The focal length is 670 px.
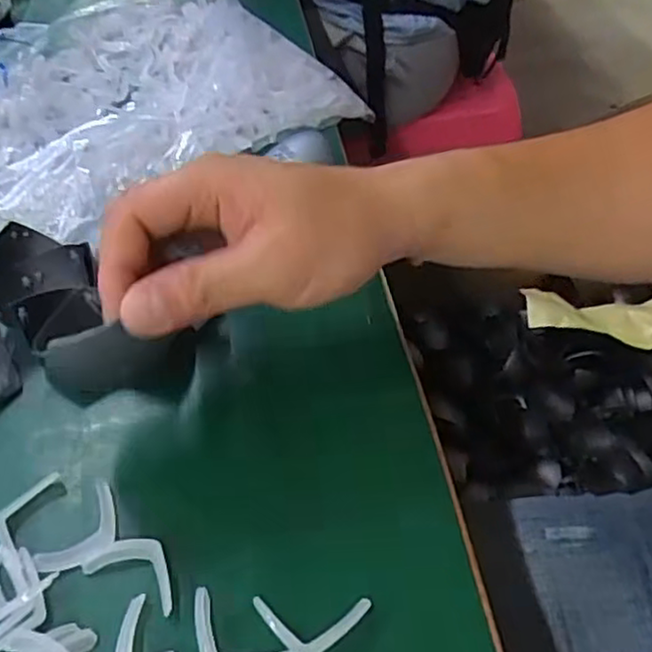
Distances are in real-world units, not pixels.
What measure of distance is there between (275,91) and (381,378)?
27.0cm

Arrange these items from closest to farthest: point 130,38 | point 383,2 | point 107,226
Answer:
1. point 107,226
2. point 130,38
3. point 383,2

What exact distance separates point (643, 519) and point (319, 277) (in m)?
0.276

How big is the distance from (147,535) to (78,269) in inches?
6.31

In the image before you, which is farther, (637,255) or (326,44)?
(326,44)

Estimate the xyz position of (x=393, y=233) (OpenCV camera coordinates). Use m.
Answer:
(0.031, -0.044, 0.313)

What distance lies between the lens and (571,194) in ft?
1.150

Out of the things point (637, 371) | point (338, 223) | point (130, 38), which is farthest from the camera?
point (637, 371)

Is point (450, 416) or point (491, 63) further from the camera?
point (491, 63)

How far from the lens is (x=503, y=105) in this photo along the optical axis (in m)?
0.943

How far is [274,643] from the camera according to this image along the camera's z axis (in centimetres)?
27.8

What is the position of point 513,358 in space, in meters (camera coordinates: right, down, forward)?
(0.231, 0.038, 0.865)

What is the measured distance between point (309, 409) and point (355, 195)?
124 millimetres

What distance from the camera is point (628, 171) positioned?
35.3cm

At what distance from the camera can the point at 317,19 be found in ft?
2.604

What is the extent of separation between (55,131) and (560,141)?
1.253 feet

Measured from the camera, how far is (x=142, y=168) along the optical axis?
1.515 ft

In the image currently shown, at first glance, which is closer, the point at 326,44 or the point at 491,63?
the point at 326,44

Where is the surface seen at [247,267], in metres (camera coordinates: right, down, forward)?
(-0.033, -0.025, 0.277)

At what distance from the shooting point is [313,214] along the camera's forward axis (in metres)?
0.285

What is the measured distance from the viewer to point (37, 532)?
0.303 meters

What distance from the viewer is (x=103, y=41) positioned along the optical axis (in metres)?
0.596

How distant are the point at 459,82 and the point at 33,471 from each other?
85.3cm
